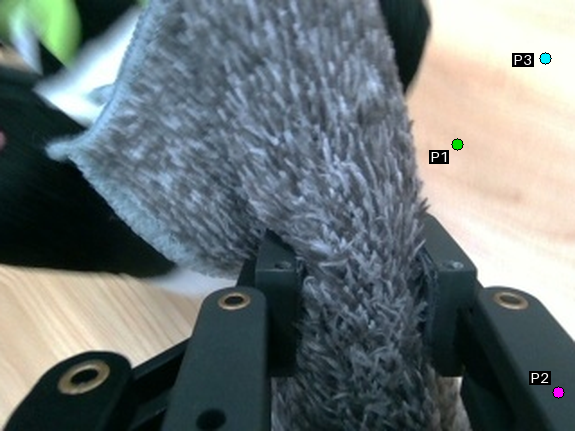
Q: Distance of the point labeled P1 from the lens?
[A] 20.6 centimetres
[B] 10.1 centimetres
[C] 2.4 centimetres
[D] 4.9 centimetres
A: A
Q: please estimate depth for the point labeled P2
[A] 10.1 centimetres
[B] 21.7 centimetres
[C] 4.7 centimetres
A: C
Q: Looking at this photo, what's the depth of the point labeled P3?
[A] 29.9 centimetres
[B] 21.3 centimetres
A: B
